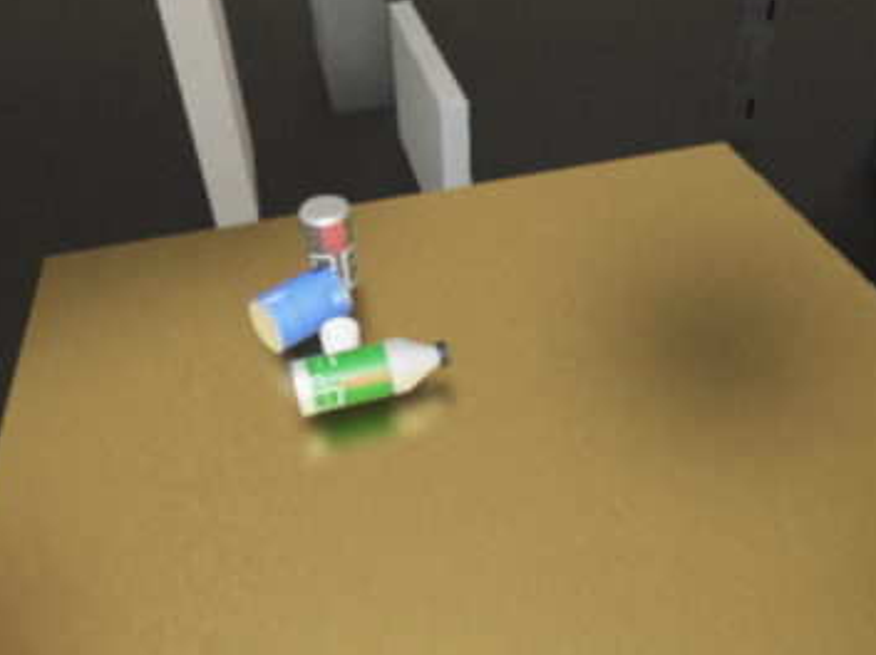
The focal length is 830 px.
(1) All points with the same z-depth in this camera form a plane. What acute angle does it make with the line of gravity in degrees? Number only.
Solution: 41
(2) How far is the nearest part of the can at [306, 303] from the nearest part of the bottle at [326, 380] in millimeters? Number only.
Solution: 53
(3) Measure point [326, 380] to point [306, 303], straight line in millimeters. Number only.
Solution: 134
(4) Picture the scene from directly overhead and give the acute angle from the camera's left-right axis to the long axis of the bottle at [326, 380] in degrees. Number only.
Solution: 17
